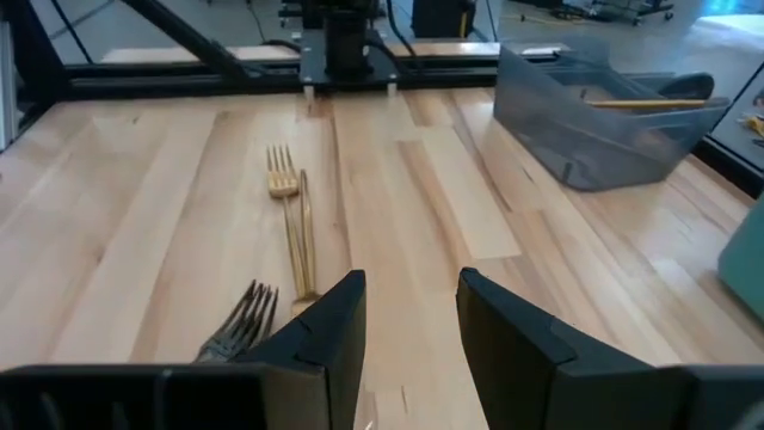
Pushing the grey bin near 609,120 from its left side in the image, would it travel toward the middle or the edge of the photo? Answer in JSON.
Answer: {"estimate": "the edge"}
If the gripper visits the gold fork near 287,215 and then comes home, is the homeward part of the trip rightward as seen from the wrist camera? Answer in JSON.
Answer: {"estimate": "yes"}
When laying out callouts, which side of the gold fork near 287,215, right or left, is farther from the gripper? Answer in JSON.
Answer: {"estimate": "left"}
